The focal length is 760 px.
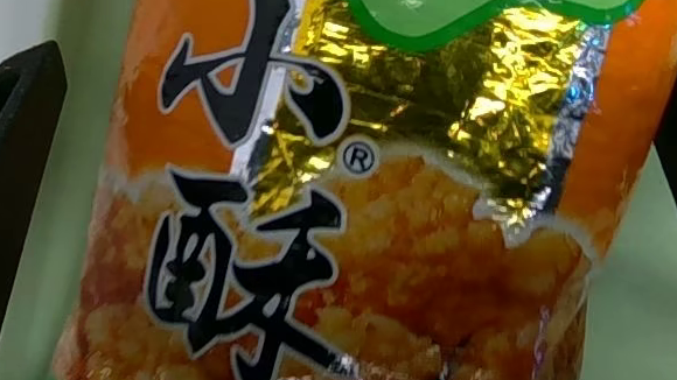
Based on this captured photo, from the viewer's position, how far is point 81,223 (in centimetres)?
16.7

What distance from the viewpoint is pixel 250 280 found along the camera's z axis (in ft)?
0.352

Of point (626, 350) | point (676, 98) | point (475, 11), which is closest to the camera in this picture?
point (475, 11)

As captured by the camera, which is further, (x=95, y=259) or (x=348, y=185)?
(x=95, y=259)

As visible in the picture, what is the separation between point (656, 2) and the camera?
0.325ft

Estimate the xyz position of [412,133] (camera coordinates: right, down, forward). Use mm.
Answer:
(9, -8, 100)

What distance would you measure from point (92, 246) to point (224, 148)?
0.034 meters

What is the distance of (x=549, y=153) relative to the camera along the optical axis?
10.1 centimetres

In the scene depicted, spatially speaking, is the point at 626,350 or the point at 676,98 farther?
the point at 626,350

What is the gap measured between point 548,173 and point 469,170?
10 mm

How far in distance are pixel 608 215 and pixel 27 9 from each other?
126 millimetres

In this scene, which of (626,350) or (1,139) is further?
(626,350)

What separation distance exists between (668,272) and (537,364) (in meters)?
0.057

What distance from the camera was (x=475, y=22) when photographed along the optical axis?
9.6 centimetres

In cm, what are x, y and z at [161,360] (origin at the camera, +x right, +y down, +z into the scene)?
(-2.7, 2.5, 11.5)

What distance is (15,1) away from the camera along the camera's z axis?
161 millimetres

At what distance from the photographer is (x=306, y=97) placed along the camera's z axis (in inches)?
3.99

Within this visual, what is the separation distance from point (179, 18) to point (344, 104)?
0.029 metres

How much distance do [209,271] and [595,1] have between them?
0.063 m

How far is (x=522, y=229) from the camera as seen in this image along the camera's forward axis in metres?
0.102

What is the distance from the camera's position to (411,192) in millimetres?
101

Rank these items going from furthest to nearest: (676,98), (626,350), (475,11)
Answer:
(626,350) > (676,98) > (475,11)

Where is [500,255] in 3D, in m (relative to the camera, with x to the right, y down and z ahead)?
(0.021, 0.008, 0.103)
